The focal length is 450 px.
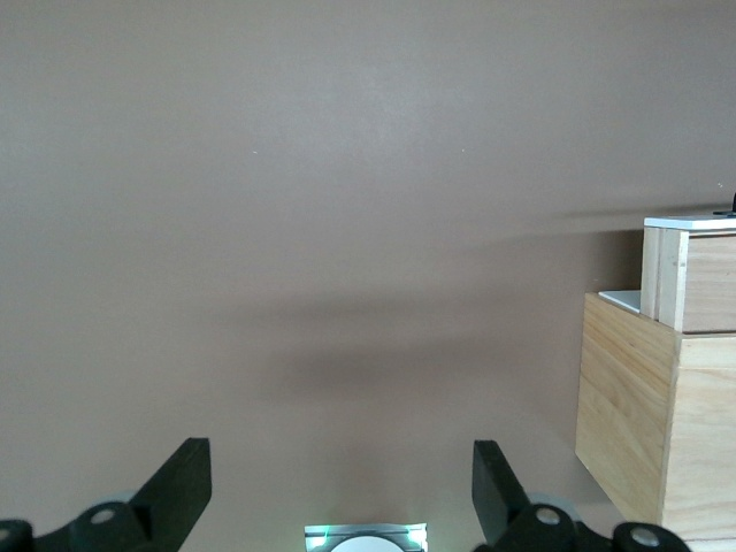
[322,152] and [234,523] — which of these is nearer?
[322,152]

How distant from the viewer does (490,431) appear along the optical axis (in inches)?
25.17

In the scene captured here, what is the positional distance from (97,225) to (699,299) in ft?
2.25

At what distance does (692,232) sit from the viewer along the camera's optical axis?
1.383 ft

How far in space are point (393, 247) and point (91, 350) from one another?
0.43 m

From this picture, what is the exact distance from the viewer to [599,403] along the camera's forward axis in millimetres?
570

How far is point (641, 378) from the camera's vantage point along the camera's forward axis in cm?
46.7

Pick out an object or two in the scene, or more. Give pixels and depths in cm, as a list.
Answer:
- box [656,427]: 44.1 cm

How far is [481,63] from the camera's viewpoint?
20.30 inches

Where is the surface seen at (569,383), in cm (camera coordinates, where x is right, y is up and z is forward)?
(27.8, -14.4, 62.2)

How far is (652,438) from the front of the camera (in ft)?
1.46

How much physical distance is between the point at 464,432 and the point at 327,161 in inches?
16.55

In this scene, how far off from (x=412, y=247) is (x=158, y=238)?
32.4 cm

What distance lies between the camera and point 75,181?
1.792ft

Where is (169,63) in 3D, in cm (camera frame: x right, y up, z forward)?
(-23.6, 25.3, 51.6)

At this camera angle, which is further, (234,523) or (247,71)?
(234,523)

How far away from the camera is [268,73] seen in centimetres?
51.7
